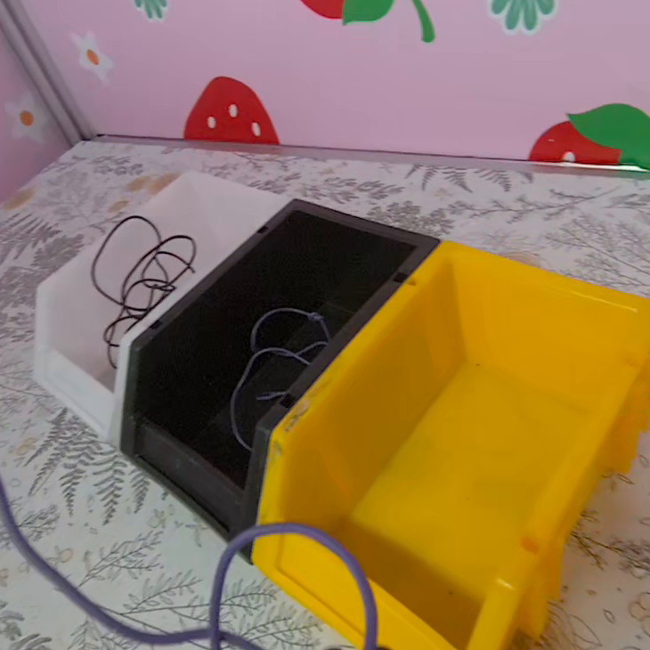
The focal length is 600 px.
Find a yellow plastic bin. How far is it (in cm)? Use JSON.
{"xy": [450, 442], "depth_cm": 33.4}
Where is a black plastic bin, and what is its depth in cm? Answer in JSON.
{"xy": [319, 260], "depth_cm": 40.9}
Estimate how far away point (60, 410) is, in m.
0.445
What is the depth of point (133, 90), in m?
0.746
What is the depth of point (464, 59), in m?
0.505
